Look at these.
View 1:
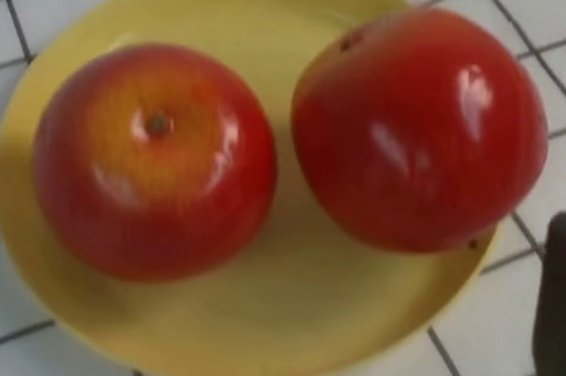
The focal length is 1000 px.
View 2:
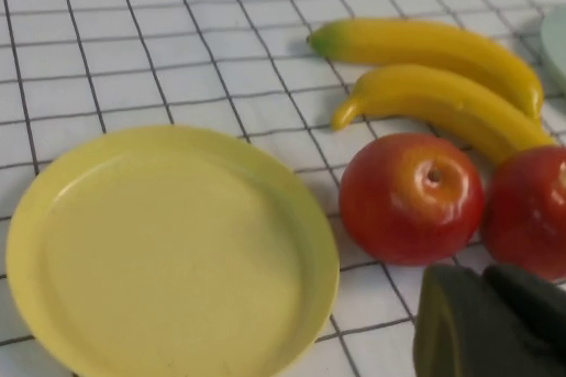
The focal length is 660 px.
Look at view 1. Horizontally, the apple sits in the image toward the left.
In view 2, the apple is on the right.
